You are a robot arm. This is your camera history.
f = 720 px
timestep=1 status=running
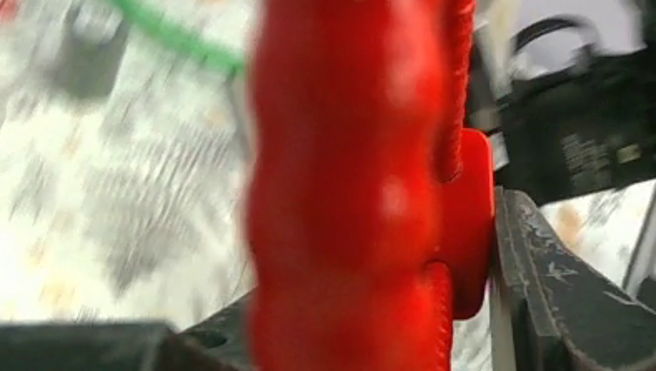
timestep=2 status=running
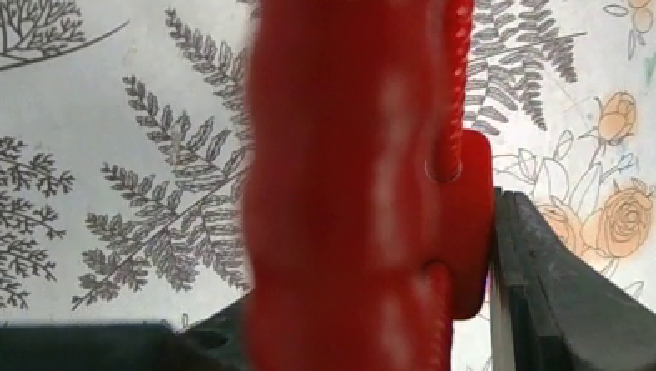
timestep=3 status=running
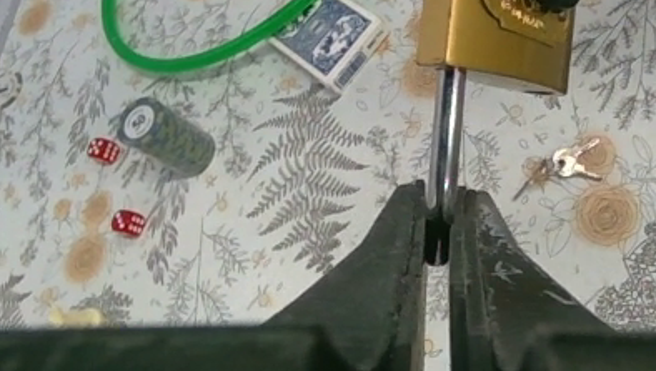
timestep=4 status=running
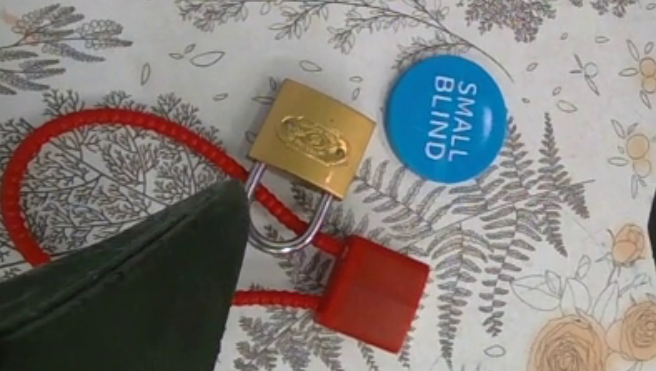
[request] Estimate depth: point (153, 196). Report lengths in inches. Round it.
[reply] 10 inches
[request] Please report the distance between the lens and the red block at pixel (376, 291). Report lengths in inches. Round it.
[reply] 10 inches
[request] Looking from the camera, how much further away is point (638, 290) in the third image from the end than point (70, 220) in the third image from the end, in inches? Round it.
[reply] 3 inches
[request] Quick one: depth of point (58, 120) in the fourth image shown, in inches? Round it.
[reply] 10 inches
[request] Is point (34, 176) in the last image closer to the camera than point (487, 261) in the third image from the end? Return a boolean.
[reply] false
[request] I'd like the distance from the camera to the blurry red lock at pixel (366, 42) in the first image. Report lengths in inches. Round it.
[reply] 2 inches
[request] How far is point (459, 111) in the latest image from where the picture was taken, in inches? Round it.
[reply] 11 inches
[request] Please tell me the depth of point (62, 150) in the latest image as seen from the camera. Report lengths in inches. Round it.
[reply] 10 inches
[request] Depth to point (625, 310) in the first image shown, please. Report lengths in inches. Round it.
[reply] 3 inches
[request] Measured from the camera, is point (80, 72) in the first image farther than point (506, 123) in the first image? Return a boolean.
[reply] true
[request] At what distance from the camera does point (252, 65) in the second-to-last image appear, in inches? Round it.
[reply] 24 inches
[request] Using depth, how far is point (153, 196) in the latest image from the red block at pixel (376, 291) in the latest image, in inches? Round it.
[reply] 3 inches
